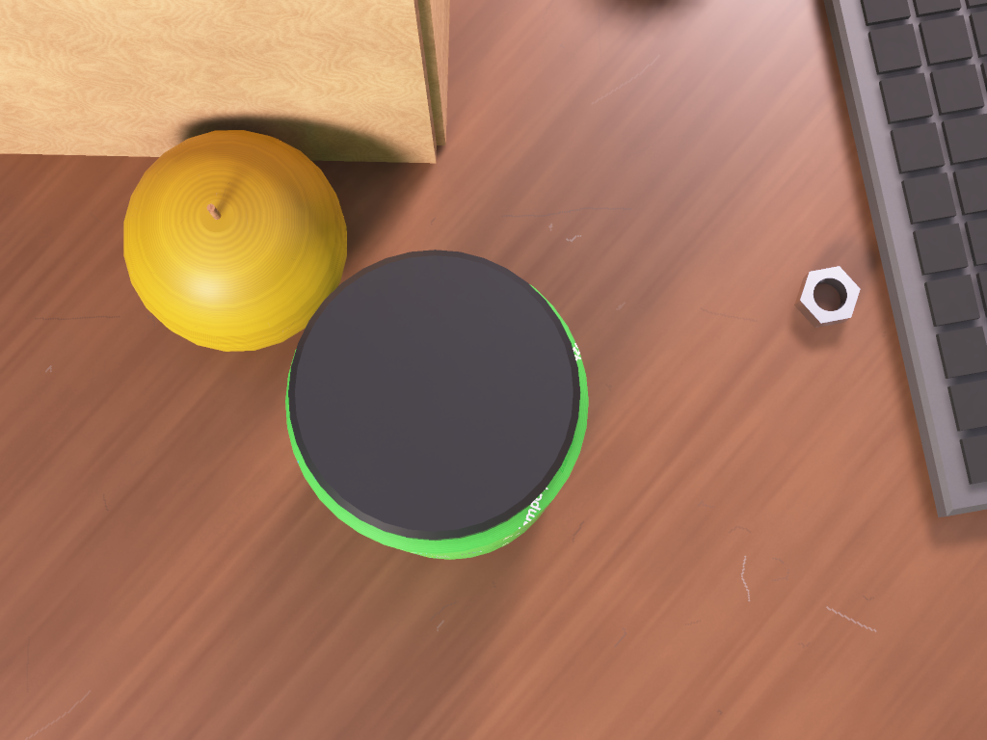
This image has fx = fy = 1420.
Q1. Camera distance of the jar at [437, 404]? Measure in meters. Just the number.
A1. 0.366

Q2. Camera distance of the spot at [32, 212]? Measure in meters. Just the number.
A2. 0.527

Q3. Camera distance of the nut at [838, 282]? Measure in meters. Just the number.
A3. 0.516

